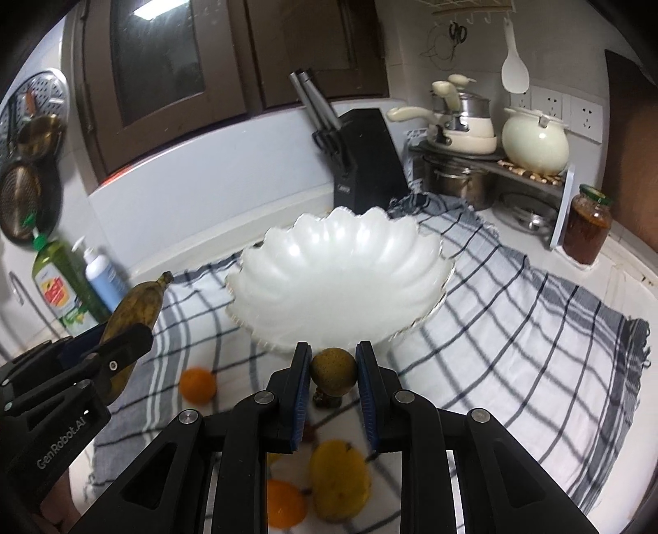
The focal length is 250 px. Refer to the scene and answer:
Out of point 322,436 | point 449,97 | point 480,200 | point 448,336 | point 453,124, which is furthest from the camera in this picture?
point 480,200

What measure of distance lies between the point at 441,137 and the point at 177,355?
2.130 feet

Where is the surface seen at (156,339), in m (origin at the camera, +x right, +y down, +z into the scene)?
(-0.291, 0.093, 0.337)

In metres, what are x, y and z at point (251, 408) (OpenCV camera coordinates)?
(-0.024, 0.037, 0.066)

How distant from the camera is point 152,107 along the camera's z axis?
12.46 inches

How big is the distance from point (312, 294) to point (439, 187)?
0.39 meters

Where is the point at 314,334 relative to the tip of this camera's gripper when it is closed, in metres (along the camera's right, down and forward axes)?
(-0.024, 0.027, 0.179)

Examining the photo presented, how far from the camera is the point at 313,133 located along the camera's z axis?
440 mm

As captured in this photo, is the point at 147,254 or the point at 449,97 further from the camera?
the point at 147,254

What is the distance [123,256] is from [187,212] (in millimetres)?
179

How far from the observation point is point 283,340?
0.974 feet

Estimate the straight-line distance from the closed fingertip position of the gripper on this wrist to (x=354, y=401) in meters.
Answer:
0.14

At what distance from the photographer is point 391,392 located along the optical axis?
0.253 ft

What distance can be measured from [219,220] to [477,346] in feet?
1.68

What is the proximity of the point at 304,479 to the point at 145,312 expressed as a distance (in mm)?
192

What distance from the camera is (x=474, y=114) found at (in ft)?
1.29

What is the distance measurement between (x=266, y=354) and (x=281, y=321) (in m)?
0.05

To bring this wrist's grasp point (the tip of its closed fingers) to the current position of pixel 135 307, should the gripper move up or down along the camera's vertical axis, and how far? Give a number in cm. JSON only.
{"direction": "up", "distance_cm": 2.1}

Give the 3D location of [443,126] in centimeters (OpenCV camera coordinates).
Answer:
(24.2, -33.9, 43.8)

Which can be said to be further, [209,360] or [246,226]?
[246,226]

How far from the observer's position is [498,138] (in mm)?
432

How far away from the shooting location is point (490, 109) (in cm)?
45.2

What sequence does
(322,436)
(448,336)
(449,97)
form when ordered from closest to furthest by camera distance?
(322,436) → (448,336) → (449,97)

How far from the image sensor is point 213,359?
0.30 m

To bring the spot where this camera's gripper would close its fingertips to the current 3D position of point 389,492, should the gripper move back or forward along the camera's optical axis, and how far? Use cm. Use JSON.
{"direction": "forward", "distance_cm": 3.0}

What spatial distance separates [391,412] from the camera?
0.07 m

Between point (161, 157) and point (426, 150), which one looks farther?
point (426, 150)
